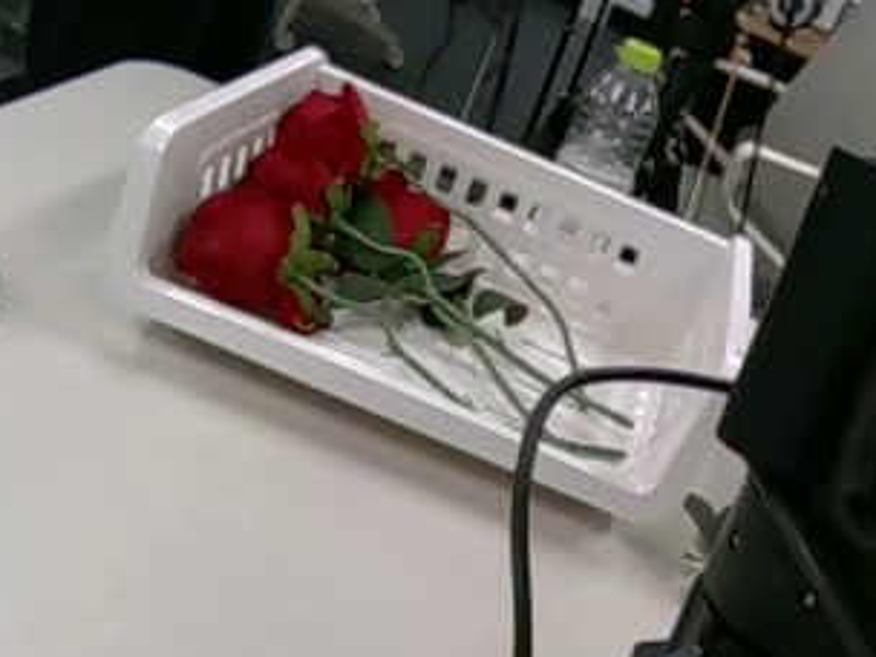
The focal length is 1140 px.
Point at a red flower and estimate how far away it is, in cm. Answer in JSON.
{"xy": [335, 131], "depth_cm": 77.5}
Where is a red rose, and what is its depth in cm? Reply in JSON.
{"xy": [283, 174], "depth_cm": 72.5}
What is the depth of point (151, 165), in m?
0.63
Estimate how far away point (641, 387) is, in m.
0.83
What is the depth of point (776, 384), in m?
0.34
